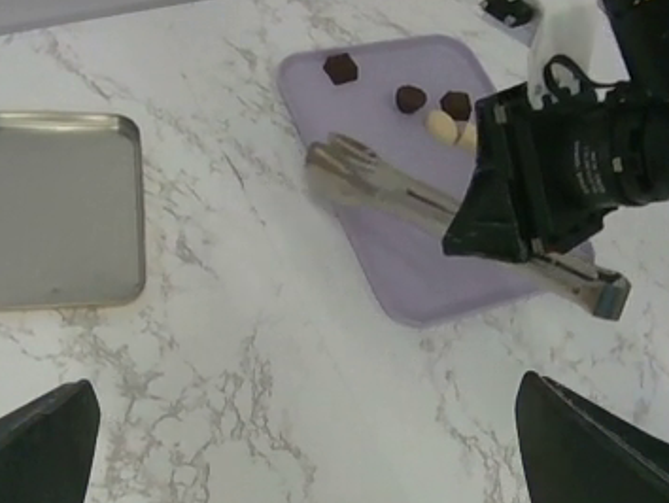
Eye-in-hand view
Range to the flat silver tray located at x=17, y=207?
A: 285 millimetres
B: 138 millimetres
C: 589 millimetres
C

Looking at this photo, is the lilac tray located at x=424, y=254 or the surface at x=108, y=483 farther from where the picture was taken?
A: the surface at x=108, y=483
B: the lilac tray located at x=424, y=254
B

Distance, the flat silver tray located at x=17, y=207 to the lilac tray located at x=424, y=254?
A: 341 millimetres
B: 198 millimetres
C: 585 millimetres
A

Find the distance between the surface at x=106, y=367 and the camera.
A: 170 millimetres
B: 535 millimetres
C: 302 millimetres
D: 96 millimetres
B

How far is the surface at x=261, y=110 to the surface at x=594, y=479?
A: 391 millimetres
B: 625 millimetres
B

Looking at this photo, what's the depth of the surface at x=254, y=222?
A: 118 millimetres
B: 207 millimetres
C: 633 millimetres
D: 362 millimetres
C

